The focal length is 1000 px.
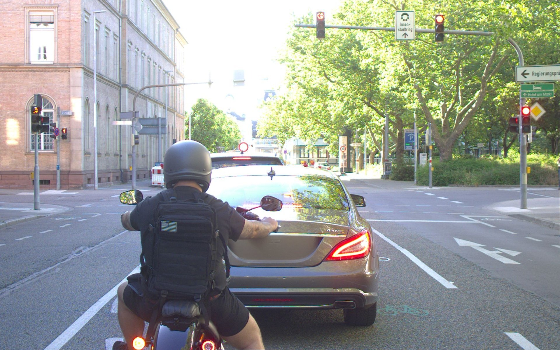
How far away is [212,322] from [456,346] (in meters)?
3.85

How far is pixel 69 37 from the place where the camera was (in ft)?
158

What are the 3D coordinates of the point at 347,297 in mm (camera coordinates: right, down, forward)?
(547, 993, 7922)

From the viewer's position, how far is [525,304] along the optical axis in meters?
10.6

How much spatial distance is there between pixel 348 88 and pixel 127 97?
19.9 metres

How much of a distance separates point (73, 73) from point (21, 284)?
36745mm

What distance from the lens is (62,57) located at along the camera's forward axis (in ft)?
160

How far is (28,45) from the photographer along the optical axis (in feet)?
159

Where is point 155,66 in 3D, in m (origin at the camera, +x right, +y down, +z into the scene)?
(-8.69, -7.35, 70.83)

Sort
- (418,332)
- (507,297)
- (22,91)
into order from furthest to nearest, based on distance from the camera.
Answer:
(22,91)
(507,297)
(418,332)

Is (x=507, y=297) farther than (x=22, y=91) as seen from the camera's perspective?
No

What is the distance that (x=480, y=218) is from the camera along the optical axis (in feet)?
86.1

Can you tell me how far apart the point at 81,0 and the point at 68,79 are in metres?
3.85

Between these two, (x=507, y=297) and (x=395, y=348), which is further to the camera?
(x=507, y=297)

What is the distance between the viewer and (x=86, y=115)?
48.3 m

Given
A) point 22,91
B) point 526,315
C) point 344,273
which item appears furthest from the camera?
point 22,91

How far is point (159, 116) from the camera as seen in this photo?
212ft

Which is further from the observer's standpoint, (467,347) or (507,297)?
(507,297)

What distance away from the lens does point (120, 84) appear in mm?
57323

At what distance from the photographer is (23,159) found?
1905 inches

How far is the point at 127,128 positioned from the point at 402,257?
46.1m

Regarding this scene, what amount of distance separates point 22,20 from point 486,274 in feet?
128

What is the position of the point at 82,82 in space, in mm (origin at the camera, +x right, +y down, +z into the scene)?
(-9459, -4260, 48265)
